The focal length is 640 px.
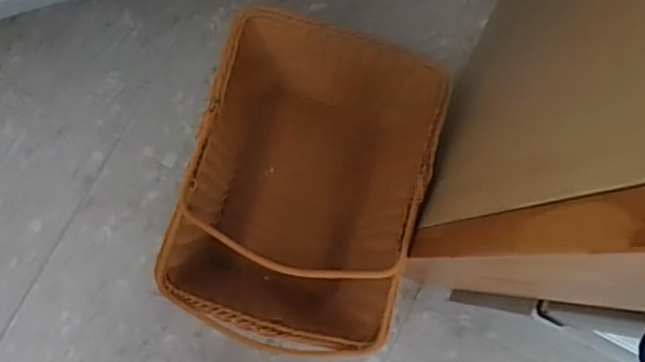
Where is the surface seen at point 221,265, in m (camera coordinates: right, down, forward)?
(-0.171, 0.144, 1.080)

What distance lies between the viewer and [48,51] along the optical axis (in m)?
1.129

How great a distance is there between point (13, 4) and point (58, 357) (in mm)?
634

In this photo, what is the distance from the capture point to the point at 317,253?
3.641 feet

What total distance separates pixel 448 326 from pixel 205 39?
0.693 m

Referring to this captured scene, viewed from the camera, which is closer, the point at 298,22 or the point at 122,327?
the point at 298,22

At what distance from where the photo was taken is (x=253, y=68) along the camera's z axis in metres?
1.059

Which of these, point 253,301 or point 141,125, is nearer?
point 253,301

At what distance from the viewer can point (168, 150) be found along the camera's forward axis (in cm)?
115.3

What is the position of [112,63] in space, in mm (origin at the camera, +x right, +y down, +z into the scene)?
(-377, -212, 1140)

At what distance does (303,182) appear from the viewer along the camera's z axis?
1.153m

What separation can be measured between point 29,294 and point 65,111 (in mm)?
324

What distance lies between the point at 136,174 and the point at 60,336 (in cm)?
30.6

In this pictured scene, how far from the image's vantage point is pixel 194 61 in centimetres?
117.1

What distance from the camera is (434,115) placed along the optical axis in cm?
96.8

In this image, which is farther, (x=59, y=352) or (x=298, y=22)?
(x=59, y=352)

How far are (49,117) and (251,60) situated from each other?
38.3 cm

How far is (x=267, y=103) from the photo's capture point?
3.853ft

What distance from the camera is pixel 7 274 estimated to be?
42.50 inches

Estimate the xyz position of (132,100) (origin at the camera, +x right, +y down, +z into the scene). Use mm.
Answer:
(-343, -145, 1148)

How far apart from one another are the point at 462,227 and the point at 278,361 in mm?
508
